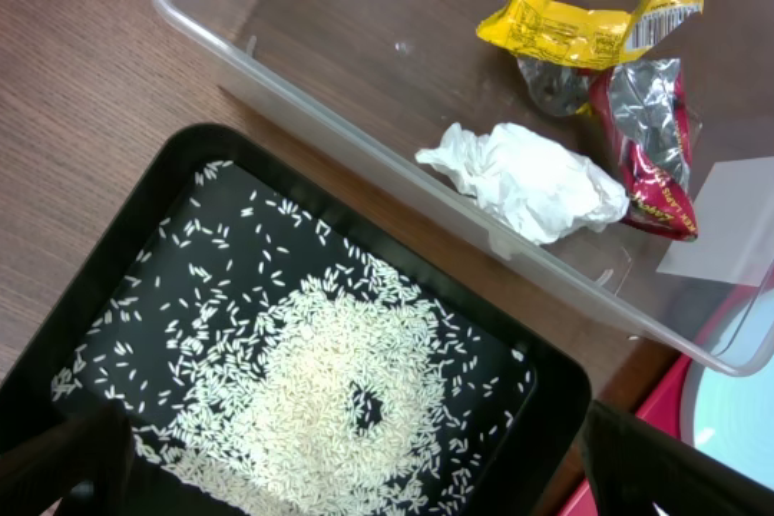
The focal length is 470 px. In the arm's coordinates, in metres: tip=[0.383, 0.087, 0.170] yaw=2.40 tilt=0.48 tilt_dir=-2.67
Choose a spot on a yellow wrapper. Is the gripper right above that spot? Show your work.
Yellow wrapper: at (575, 29)
Spot straight below the gripper: (304, 316)
Offset right in the picture ≈ 0.143 m
Offset up in the picture ≈ 0.158 m
Picture right, in the arm's axes = (cos(yaw), sin(yaw)) = (cos(2.40), sin(2.40)) = (-0.737, 0.675)
Picture up, in the arm's axes = (-sin(yaw), cos(yaw)) = (-0.675, -0.737)
Move = offset right · picture right + offset up · picture up = 0.143 · (-0.737, 0.675) + 0.158 · (-0.675, -0.737) = (-0.212, -0.020) m
Target = tip + move = (0.383, 0.087) + (-0.212, -0.020) = (0.171, 0.067) m
Length of the move = √((-0.212)² + (-0.020)²) = 0.213 m
Lined up (within 0.02 m)? 0.213 ≥ 0.02, so no
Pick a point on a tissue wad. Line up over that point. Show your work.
Tissue wad: at (525, 181)
Spot straight below the gripper: (304, 316)
Offset right in the picture ≈ 0.119 m
Offset up in the picture ≈ 0.076 m
Picture right, in the arm's axes = (cos(yaw), sin(yaw)) = (cos(2.40), sin(2.40)) = (-0.737, 0.675)
Picture up, in the arm's axes = (-sin(yaw), cos(yaw)) = (-0.675, -0.737)
Move = offset right · picture right + offset up · picture up = 0.119 · (-0.737, 0.675) + 0.076 · (-0.675, -0.737) = (-0.139, 0.024) m
Target = tip + move = (0.383, 0.087) + (-0.139, 0.024) = (0.244, 0.111) m
Length of the move = √((-0.139)² + 0.024²) = 0.141 m
Lined up to begin with (within 0.02 m)? 0.141 ≥ 0.02, so no
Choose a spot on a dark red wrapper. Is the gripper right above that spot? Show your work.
Dark red wrapper: at (654, 144)
Spot straight below the gripper: (304, 316)
Offset right in the picture ≈ 0.183 m
Offset up in the picture ≈ 0.095 m
Picture right, in the arm's axes = (cos(yaw), sin(yaw)) = (cos(2.40), sin(2.40)) = (-0.737, 0.675)
Picture up, in the arm's axes = (-sin(yaw), cos(yaw)) = (-0.675, -0.737)
Move = offset right · picture right + offset up · picture up = 0.183 · (-0.737, 0.675) + 0.095 · (-0.675, -0.737) = (-0.199, 0.054) m
Target = tip + move = (0.383, 0.087) + (-0.199, 0.054) = (0.184, 0.141) m
Length of the move = √((-0.199)² + 0.054²) = 0.206 m
Lined up (within 0.02 m)? 0.206 ≥ 0.02, so no
